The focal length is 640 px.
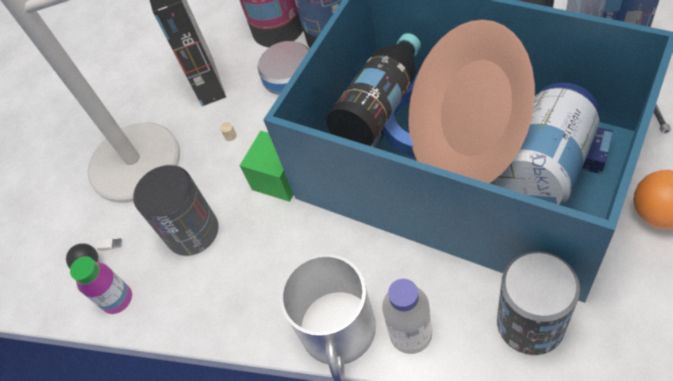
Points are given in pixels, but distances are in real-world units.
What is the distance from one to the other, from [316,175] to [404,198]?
0.118 m

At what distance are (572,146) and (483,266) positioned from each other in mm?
175

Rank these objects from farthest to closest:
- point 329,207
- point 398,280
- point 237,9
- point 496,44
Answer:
point 237,9, point 329,207, point 496,44, point 398,280

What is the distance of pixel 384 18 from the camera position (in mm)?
873

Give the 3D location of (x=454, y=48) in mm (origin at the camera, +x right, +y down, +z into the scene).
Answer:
(140, -168, 764)

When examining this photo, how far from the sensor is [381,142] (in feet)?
2.902

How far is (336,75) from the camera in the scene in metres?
0.836

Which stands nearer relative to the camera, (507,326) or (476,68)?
(507,326)

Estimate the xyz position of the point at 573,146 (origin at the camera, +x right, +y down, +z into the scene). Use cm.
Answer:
(25.5, -4.7, 69.1)

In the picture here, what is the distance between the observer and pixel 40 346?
1.714 meters

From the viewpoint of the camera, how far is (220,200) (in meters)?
0.880

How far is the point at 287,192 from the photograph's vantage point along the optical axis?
33.26 inches

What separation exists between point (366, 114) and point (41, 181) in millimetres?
520

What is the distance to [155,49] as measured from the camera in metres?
1.065

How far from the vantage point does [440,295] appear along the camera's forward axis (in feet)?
2.477

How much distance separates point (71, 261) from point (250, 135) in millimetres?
295

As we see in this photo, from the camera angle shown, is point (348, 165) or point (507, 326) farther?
point (348, 165)

